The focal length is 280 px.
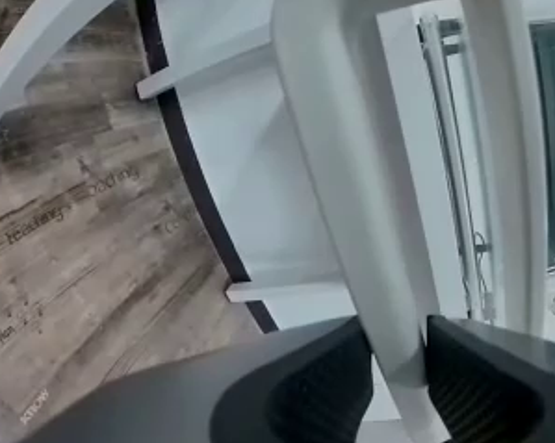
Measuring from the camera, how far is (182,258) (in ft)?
3.07

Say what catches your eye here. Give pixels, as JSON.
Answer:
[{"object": "bar", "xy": [351, 84]}]

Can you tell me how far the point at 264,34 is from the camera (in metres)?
0.62

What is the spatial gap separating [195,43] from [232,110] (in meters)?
0.22

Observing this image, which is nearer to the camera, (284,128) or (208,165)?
(284,128)

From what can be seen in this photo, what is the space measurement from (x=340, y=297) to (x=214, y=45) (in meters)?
0.84

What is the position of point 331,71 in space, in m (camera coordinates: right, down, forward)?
(0.012, -0.038, 0.065)

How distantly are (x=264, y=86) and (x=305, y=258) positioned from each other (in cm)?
54.7

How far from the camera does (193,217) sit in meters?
1.00

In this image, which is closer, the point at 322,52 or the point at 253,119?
the point at 322,52

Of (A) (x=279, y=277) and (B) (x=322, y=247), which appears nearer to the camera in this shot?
(B) (x=322, y=247)

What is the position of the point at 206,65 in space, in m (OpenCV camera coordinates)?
(-0.208, -0.395, 0.709)

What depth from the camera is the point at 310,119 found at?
6.9 centimetres

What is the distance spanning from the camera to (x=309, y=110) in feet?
0.23

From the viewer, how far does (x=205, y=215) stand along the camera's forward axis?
1.02 m

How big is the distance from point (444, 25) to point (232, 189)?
2.648ft

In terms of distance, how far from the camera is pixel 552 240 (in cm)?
27.6

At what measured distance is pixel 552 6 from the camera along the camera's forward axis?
0.412 feet
